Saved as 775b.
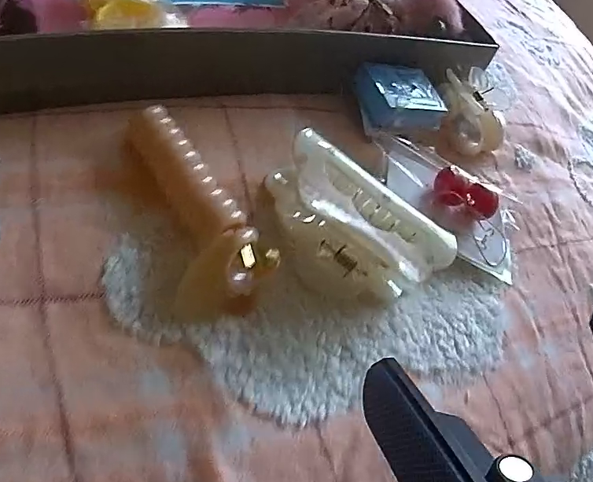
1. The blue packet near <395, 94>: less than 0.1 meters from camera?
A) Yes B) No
B) No
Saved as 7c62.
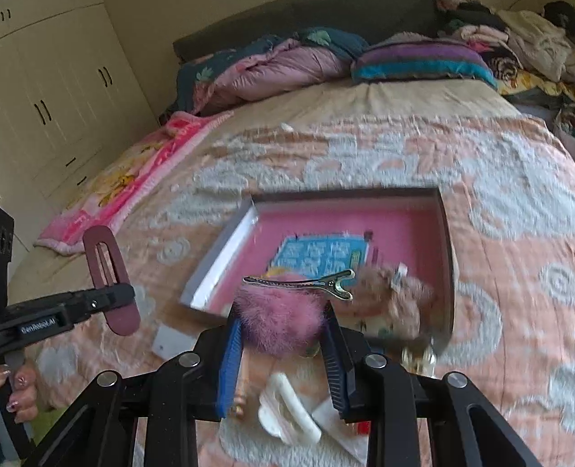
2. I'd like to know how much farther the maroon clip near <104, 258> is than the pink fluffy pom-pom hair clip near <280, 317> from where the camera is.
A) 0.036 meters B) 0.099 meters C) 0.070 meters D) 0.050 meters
B) 0.099 meters
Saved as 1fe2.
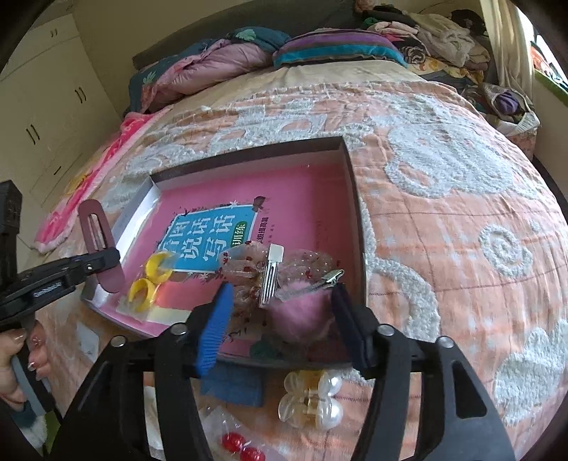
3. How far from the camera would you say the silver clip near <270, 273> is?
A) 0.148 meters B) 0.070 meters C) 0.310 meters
A) 0.148 meters
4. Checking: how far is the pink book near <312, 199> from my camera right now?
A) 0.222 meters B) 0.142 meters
A) 0.222 meters
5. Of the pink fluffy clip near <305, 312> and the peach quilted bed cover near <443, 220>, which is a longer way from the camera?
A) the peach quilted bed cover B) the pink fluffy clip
A) the peach quilted bed cover
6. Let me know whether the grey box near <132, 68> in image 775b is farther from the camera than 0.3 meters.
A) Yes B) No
B) No
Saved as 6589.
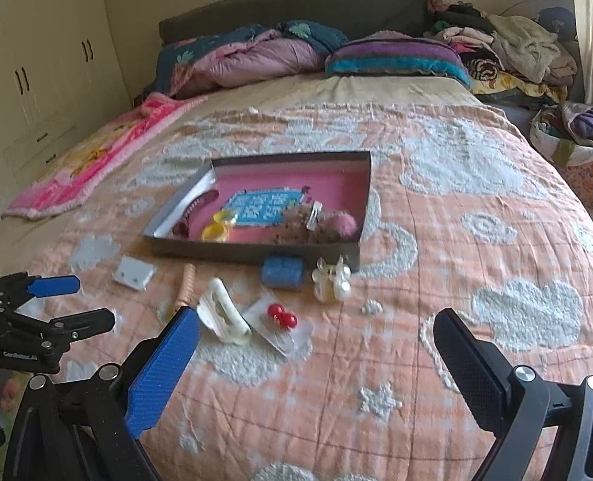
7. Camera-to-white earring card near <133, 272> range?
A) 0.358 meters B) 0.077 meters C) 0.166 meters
A) 0.358 meters
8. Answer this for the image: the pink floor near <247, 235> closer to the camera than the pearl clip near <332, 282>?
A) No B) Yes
A) No
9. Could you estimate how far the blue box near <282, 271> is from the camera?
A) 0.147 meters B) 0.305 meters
B) 0.305 meters
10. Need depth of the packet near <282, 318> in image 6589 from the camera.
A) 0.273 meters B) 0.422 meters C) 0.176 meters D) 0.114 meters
A) 0.273 meters
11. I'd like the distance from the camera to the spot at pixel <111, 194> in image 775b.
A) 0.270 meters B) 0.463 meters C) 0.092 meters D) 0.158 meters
D) 0.158 meters
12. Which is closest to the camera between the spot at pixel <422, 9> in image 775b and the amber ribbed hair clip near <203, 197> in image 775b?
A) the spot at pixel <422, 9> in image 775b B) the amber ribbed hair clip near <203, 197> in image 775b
B) the amber ribbed hair clip near <203, 197> in image 775b
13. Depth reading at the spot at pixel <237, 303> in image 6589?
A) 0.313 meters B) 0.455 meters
A) 0.313 meters
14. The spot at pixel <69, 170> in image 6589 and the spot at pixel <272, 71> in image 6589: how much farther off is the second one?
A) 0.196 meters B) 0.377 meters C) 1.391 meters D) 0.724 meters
B) 0.377 meters
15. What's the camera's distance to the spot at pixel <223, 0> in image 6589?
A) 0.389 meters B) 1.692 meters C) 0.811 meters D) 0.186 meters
B) 1.692 meters
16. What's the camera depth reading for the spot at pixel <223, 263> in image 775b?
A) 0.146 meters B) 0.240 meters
A) 0.146 meters
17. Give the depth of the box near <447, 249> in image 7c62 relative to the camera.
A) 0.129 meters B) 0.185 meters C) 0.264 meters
C) 0.264 meters
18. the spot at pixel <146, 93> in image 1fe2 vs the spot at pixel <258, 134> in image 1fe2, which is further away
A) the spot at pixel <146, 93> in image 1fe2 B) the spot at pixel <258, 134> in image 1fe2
A) the spot at pixel <146, 93> in image 1fe2
